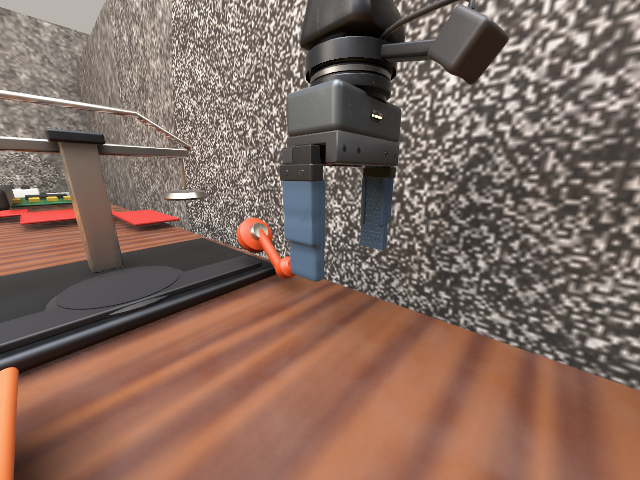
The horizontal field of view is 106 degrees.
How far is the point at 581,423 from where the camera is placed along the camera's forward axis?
0.129 m

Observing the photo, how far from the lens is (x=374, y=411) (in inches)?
5.36

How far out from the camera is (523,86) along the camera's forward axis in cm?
26.5

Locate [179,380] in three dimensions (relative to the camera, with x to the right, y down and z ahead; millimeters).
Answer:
(-91, 91, 157)

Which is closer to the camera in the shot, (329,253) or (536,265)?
(536,265)

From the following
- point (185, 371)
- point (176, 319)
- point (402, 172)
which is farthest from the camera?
point (402, 172)

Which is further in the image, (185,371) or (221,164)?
(221,164)

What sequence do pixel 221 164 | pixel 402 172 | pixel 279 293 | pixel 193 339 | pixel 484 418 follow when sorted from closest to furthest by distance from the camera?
pixel 484 418 < pixel 193 339 < pixel 279 293 < pixel 402 172 < pixel 221 164

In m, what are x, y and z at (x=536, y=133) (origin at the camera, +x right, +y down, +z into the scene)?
(0.236, -0.116, 0.266)

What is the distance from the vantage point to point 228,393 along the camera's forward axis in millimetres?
148

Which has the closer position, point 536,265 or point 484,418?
point 484,418

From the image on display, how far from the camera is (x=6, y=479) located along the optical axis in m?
0.076

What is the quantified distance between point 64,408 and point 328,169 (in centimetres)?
42.5

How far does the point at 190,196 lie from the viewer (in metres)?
0.339

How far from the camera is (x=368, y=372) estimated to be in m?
0.163

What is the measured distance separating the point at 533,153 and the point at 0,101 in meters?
2.699

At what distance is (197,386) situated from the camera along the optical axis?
0.152 metres

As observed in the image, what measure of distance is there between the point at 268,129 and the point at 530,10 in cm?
44.3

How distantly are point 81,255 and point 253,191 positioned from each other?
351 mm

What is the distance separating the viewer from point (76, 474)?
0.354 feet

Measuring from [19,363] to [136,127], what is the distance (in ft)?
4.310

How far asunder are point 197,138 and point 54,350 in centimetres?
74.4

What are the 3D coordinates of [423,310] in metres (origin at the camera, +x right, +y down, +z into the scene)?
(0.166, 0.113, 0.391)
